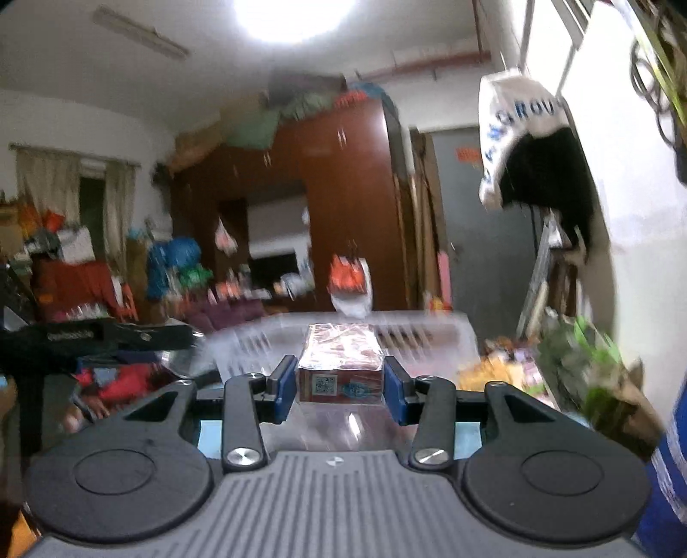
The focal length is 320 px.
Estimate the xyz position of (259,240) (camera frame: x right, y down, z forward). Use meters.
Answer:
(-0.946, -0.539, 3.634)

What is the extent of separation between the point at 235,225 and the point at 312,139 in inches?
55.39

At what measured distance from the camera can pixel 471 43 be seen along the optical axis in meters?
2.269

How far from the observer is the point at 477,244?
2484 mm

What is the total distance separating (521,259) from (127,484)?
2.796 meters

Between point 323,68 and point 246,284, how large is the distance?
253.3cm

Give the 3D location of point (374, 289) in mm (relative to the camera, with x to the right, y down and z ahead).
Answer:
(264, 21, 2530)

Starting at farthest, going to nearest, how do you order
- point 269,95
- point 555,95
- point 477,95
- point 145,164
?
point 145,164 → point 269,95 → point 477,95 → point 555,95

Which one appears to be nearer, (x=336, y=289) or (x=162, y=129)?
(x=336, y=289)

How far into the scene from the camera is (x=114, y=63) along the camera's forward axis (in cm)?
202.8

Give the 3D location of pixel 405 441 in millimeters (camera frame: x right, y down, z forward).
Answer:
(58, 140, 261)

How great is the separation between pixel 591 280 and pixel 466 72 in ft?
8.532

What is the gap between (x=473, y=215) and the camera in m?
2.470

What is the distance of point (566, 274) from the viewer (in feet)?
4.171

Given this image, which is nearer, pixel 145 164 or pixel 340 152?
pixel 340 152

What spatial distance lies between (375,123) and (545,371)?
2.326 meters

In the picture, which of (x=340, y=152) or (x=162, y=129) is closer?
(x=340, y=152)

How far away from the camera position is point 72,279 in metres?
2.219

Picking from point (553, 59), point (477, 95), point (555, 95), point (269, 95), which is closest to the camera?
point (553, 59)

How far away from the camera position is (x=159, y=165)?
11.948 feet

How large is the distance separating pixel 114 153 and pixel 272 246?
2463mm

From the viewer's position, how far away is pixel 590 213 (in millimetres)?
923

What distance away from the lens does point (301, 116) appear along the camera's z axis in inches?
104.90
